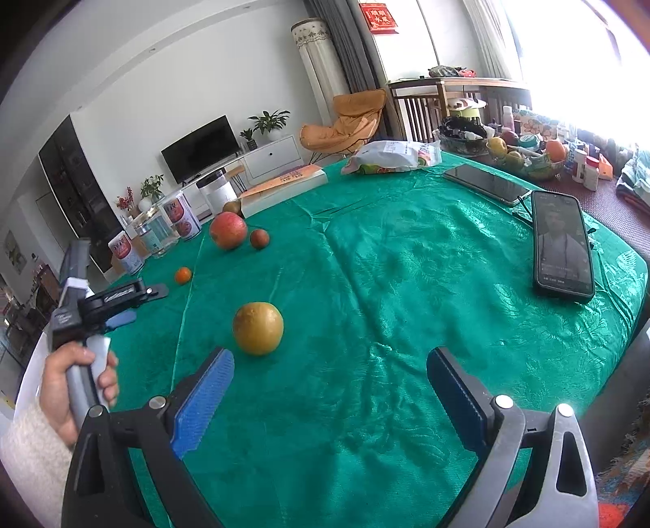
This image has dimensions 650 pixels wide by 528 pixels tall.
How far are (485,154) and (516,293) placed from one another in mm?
598

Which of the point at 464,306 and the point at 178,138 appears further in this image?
the point at 178,138

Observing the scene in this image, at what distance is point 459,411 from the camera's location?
0.07 metres

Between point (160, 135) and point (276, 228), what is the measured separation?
9.565ft

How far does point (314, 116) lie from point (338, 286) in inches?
116.80

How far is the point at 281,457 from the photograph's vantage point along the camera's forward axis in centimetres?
15.1

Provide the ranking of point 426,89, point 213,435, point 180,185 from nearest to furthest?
point 213,435 → point 426,89 → point 180,185

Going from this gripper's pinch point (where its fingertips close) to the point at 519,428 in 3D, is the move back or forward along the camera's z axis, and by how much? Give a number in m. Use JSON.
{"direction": "back", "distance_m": 0.080}

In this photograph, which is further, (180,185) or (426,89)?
(180,185)

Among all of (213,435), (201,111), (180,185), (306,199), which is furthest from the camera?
(180,185)

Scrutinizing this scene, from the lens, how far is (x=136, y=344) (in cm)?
31.0

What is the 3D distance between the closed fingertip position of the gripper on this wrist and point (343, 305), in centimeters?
12.2

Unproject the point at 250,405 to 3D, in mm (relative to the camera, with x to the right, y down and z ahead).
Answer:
(-69, 112, 193)

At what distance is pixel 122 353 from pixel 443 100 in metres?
2.12

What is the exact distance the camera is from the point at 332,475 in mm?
133

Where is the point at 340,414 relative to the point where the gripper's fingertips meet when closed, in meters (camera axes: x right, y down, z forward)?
(0.008, 0.065, 0.039)

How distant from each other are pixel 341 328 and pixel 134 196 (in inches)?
131.77

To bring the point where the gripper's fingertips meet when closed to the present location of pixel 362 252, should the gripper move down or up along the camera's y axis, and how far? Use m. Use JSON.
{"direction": "up", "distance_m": 0.069}

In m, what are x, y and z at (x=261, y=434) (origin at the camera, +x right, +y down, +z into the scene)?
(-0.054, 0.126, 0.169)

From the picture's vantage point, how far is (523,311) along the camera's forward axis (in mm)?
173

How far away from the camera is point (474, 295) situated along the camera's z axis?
206mm

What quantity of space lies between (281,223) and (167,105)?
9.698 ft

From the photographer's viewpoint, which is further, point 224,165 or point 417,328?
point 224,165

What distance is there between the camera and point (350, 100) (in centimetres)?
195.2

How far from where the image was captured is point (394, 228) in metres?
0.33

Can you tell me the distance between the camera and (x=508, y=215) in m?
0.27

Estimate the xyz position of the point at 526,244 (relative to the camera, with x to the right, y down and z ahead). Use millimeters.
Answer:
(235, -41, 226)
